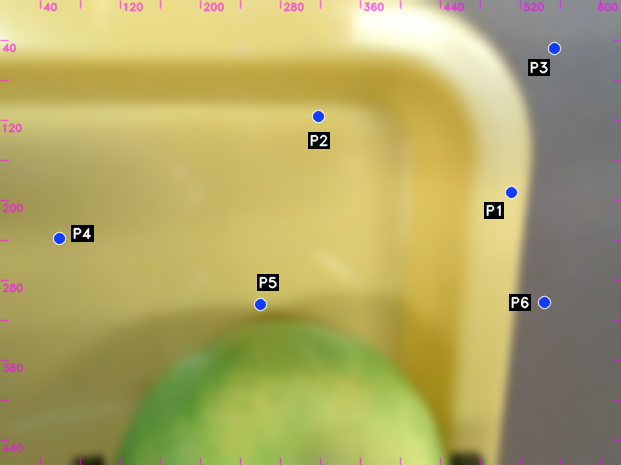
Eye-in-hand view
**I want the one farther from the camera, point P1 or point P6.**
point P6

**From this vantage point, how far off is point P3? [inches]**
6.1

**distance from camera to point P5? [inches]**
6.4

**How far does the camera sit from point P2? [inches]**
5.9

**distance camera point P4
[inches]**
6.1

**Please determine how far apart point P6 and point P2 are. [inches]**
3.5

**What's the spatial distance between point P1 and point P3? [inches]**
2.0

